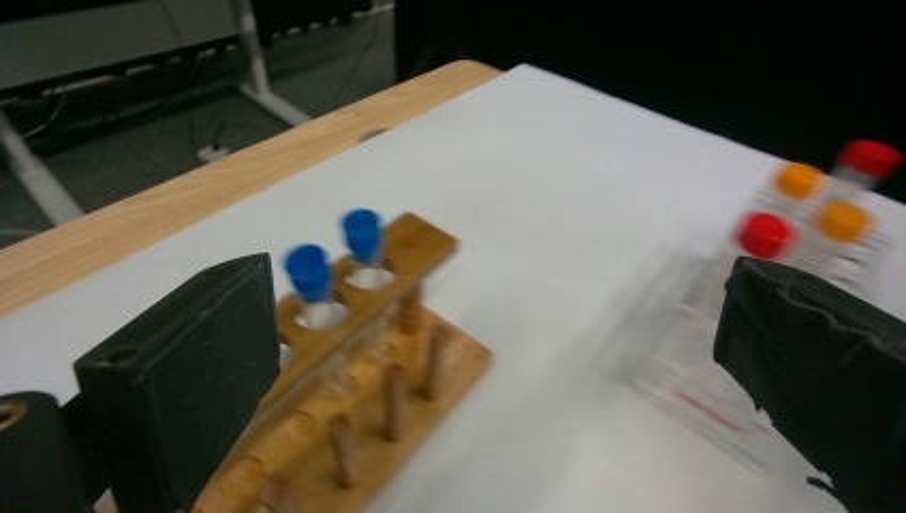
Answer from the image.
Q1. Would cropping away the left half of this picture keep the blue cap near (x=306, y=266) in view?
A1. no

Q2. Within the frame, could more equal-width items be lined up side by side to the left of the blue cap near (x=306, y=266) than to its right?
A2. no

